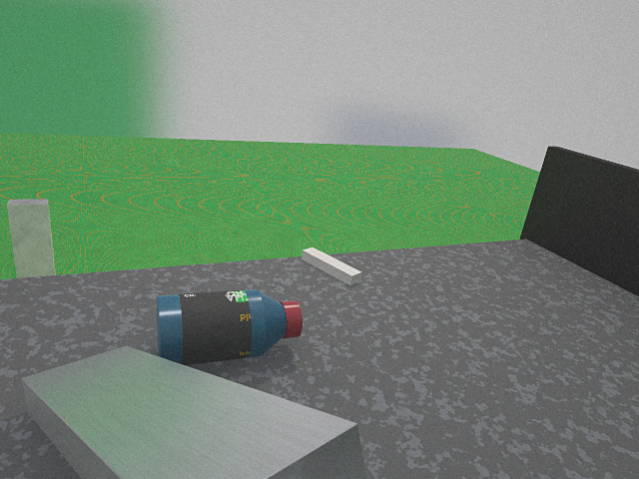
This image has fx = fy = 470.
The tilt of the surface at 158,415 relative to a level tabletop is 25°.
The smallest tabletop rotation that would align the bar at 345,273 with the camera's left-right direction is 44°.
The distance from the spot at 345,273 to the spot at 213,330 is 20.8 centimeters.
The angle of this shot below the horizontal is 22°.
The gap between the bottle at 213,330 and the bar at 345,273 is 12.4 centimeters.
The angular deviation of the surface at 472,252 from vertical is 90°.
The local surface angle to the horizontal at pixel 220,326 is 57°.
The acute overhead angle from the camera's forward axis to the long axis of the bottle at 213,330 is 67°.
